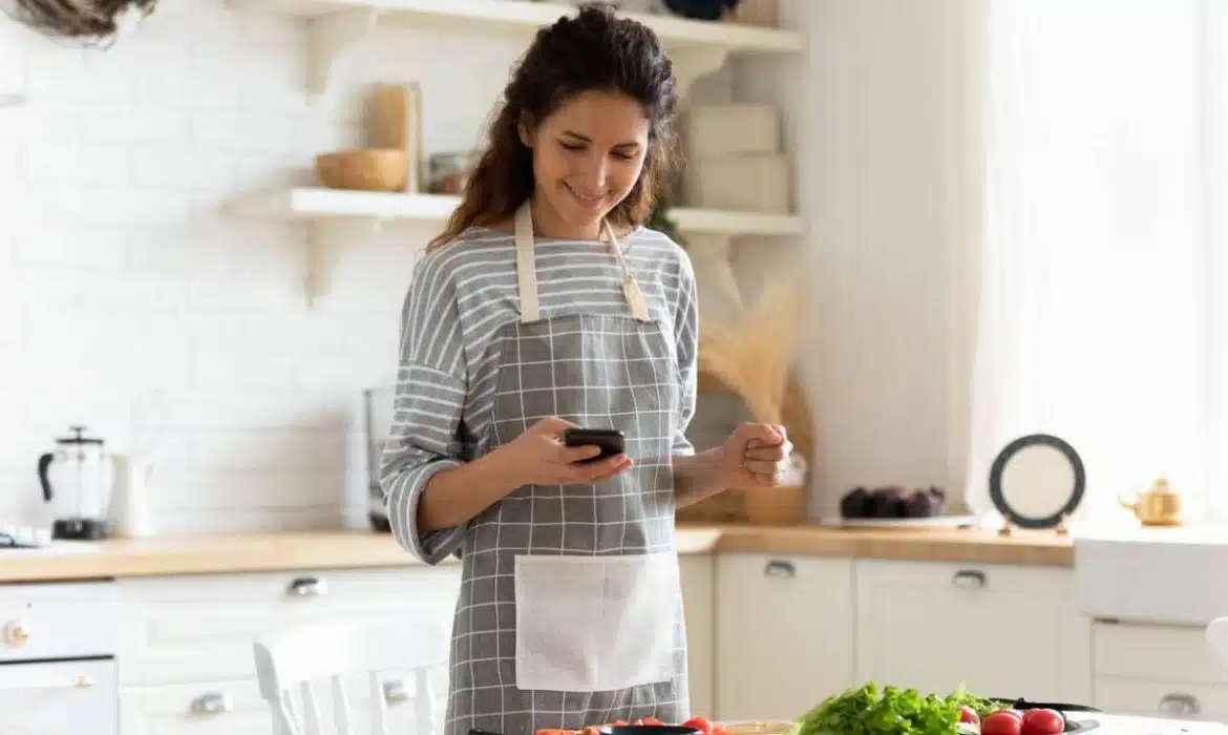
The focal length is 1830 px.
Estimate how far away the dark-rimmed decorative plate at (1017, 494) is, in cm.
391.2
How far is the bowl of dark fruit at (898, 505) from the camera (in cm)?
395.5
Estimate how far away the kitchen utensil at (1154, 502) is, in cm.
367.6
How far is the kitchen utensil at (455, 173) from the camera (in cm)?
414.8
